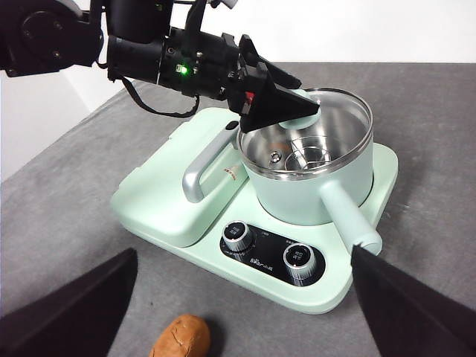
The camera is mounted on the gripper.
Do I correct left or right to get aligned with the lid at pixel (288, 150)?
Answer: Right
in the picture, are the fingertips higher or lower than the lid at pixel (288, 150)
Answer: Lower
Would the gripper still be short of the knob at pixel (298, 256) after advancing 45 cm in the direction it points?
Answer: No
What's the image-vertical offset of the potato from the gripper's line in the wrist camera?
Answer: Down by 21.6 cm
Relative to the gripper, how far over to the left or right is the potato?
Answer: Left by 6.2 cm
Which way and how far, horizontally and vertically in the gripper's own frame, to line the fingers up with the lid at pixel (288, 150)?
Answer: Right by 5.4 cm, down by 4.5 cm
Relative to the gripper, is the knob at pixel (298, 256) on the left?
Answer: No
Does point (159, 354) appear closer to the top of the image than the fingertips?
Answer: No
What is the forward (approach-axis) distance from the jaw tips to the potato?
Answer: 16.6 cm
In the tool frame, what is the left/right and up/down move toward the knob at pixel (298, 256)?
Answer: Right by 5.8 cm, down by 13.6 cm
